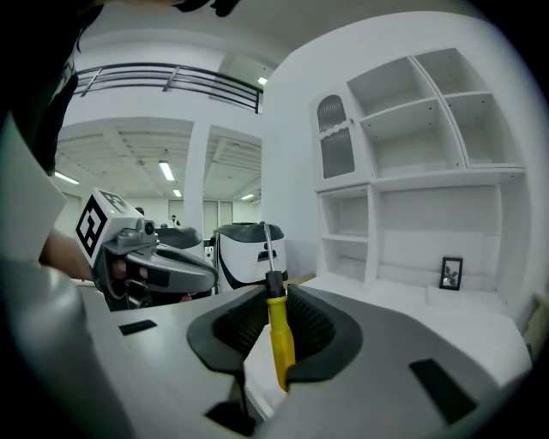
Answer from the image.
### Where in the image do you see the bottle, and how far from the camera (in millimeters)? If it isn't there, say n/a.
n/a

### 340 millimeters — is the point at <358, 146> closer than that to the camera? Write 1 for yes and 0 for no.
0

